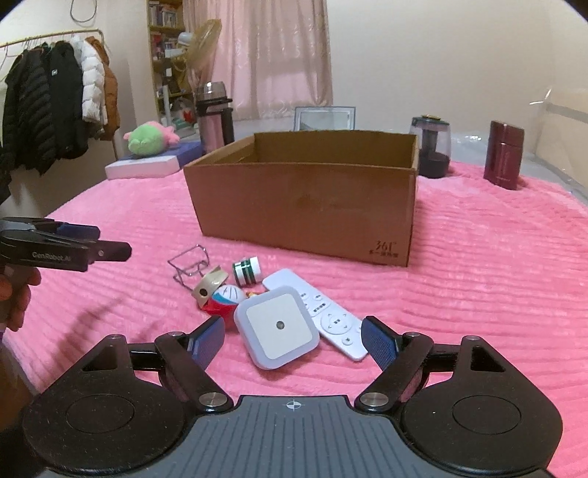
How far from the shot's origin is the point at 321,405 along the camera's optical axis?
53 millimetres

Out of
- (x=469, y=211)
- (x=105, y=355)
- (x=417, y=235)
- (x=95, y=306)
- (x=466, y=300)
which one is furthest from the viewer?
(x=469, y=211)

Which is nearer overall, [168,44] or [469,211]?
[469,211]

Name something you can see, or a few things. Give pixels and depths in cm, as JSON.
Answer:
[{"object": "cardboard box", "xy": [304, 205], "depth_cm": 33.5}, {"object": "pink plush blanket", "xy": [477, 257], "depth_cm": 33.6}]

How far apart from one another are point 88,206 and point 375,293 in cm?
82.6

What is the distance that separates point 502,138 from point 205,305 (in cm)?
79.1

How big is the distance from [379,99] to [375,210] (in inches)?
48.36

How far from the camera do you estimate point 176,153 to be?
839mm

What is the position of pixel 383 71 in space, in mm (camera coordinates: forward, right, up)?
(1122, 461, 925)

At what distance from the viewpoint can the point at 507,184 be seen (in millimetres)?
565

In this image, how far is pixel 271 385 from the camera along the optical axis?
215mm

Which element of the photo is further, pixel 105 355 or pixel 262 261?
pixel 262 261

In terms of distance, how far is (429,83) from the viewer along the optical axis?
3.525 ft

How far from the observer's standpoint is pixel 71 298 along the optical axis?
322 mm

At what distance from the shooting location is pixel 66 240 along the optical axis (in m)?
0.167

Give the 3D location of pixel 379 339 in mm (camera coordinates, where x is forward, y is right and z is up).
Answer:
(109, 37, -36)

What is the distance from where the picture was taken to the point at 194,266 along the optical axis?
37.6 cm

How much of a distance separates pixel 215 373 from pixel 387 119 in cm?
142.1
